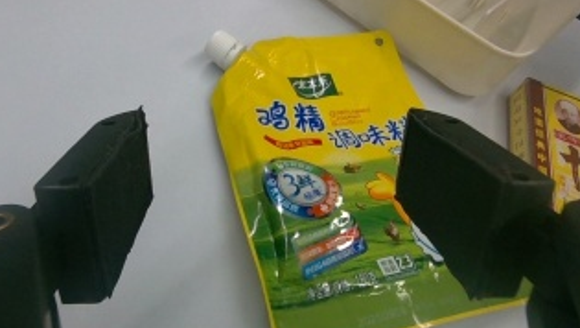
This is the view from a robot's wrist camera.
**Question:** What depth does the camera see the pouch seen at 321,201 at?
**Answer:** 20.6 centimetres.

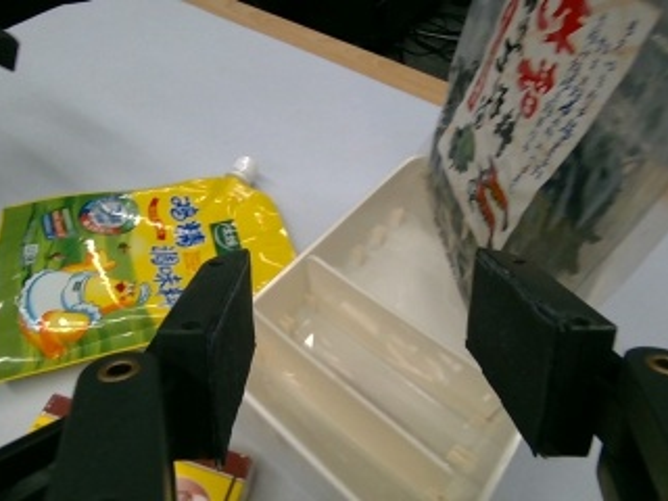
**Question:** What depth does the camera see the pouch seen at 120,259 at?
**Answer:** 31.2 centimetres.

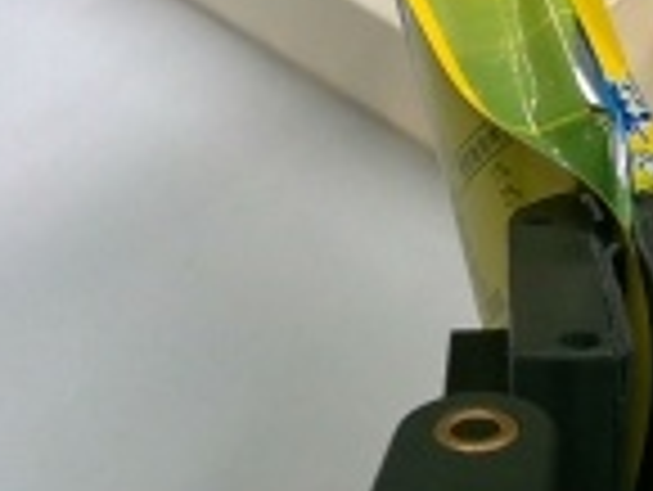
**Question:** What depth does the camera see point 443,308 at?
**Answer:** 31.1 centimetres.

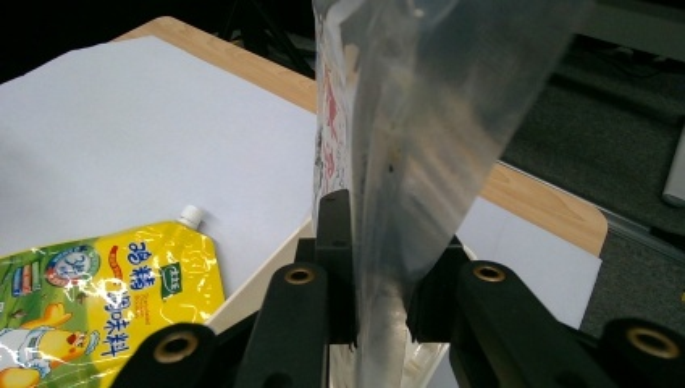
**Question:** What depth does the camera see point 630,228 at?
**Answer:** 112.6 centimetres.

